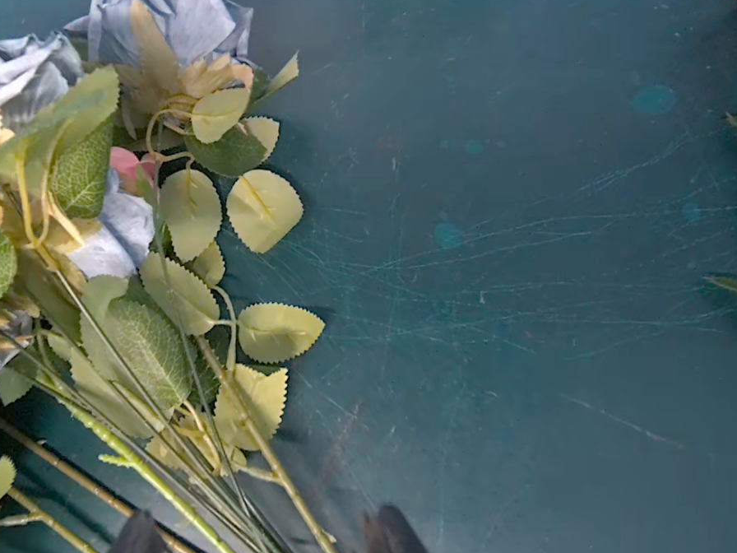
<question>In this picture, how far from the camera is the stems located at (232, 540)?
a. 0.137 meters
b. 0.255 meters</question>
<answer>b</answer>
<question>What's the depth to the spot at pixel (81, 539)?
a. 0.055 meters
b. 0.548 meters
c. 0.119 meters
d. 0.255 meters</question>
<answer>d</answer>
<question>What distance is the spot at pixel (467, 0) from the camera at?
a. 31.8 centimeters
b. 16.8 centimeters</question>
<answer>a</answer>
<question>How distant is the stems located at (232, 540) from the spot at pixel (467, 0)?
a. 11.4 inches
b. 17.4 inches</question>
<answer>a</answer>
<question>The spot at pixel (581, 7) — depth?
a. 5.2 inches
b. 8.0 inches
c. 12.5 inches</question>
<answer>c</answer>
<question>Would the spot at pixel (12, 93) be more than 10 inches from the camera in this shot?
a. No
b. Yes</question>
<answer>a</answer>
